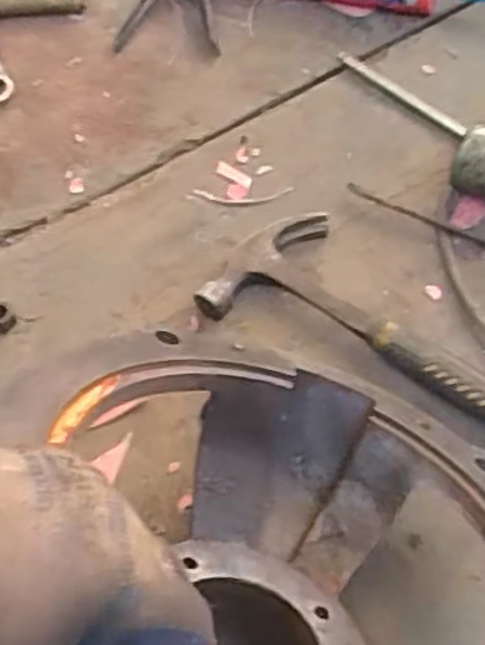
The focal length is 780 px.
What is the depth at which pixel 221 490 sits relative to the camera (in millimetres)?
530

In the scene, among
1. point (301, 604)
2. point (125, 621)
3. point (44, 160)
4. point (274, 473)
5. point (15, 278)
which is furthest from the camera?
point (44, 160)

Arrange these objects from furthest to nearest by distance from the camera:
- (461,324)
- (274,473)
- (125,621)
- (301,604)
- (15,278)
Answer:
(15,278) > (461,324) > (274,473) > (301,604) > (125,621)

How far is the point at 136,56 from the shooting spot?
2.912ft

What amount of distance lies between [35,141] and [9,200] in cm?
7.5

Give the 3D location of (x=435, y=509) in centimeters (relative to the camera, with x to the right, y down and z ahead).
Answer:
(14.1, 13.7, 55.5)

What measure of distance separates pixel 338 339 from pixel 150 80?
0.389 metres

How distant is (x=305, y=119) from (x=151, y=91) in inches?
6.83

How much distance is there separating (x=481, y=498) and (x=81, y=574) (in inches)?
11.81

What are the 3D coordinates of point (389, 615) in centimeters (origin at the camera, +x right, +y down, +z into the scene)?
(10.4, 20.9, 53.6)

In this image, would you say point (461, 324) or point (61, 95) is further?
point (61, 95)

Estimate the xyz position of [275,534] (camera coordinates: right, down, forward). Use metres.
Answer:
(0.023, 0.150, 0.543)

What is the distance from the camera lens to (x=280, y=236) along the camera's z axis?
711mm

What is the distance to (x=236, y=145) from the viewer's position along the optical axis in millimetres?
791

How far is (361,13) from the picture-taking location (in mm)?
887

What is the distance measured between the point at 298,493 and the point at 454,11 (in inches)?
23.18

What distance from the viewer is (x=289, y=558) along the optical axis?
534mm

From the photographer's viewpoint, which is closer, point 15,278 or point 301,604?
point 301,604

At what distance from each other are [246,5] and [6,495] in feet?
2.544

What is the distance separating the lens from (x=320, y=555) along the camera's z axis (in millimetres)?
526

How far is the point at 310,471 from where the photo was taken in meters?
0.565

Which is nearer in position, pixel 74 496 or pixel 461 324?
pixel 74 496

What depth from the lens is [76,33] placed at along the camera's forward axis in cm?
92.0
